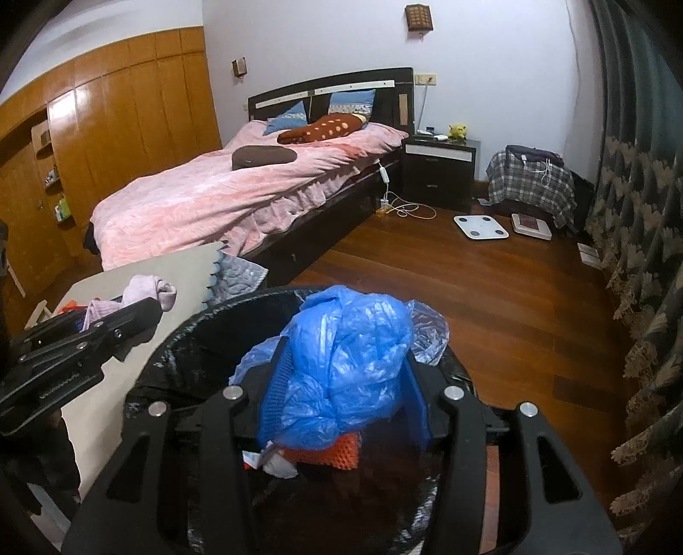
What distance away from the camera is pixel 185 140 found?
2641mm

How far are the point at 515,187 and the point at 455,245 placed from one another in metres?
0.667

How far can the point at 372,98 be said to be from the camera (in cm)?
164.3

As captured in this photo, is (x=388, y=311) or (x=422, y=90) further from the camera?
(x=422, y=90)

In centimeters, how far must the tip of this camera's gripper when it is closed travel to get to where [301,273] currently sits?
113.3

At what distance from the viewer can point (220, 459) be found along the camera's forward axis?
4.6 centimetres

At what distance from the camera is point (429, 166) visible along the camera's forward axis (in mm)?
1545

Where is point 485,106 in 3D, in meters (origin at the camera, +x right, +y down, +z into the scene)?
(1.011, -1.222, 1.342)

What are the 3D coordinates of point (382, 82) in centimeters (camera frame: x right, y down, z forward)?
(30.8, -154.2, 159.9)

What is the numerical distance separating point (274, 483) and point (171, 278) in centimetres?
39.9

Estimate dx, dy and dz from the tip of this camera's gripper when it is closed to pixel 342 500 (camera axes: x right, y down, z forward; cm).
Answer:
(-0.1, 23.5, 10.7)

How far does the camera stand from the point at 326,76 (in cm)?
183.2

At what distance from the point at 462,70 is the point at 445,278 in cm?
154.4

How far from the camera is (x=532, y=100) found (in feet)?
3.595

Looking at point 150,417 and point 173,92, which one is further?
point 173,92

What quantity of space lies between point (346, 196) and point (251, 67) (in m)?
2.363

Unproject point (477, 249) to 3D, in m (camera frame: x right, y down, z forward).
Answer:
(0.717, -0.162, 1.255)

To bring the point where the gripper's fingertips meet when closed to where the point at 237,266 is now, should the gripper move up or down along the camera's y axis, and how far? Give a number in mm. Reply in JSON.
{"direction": "up", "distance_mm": 68}

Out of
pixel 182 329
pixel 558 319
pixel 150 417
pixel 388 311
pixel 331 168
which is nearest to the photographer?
pixel 150 417

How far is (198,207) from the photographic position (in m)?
0.784

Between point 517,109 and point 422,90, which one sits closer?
point 517,109

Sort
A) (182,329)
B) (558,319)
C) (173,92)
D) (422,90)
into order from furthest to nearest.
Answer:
(173,92) → (422,90) → (558,319) → (182,329)

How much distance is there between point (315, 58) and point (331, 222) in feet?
5.941

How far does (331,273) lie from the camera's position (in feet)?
4.004

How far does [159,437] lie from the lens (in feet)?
0.158

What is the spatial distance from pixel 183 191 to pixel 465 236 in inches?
56.07

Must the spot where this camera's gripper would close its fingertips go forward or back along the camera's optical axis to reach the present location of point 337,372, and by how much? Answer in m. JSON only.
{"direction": "back", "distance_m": 0.027}
